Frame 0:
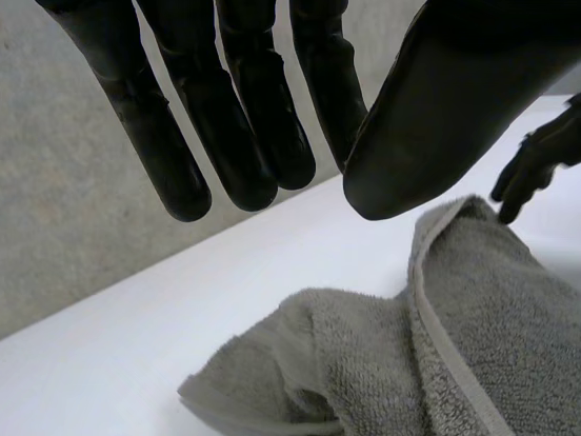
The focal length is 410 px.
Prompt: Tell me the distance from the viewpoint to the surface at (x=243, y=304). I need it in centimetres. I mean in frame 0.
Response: 50.4

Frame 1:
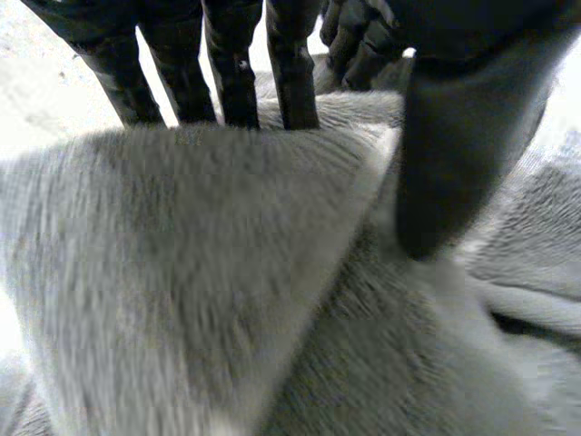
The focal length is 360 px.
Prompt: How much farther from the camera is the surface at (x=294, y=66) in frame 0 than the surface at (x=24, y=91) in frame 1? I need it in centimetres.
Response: 18.9

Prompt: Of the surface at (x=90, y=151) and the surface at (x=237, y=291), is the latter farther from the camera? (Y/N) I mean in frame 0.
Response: N

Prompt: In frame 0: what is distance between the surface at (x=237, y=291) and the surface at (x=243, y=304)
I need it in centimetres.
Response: 3.6

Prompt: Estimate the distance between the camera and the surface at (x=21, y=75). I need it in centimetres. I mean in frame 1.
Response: 55.1

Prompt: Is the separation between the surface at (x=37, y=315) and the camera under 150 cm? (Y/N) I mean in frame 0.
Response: Y

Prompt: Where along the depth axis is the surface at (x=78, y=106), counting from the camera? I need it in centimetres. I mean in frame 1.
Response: 60.9

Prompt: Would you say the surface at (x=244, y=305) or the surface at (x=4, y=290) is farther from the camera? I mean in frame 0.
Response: surface at (x=4, y=290)

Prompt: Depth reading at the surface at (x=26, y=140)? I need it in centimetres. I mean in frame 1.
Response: 56.9

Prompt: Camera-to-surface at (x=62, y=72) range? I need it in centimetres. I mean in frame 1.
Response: 58.6

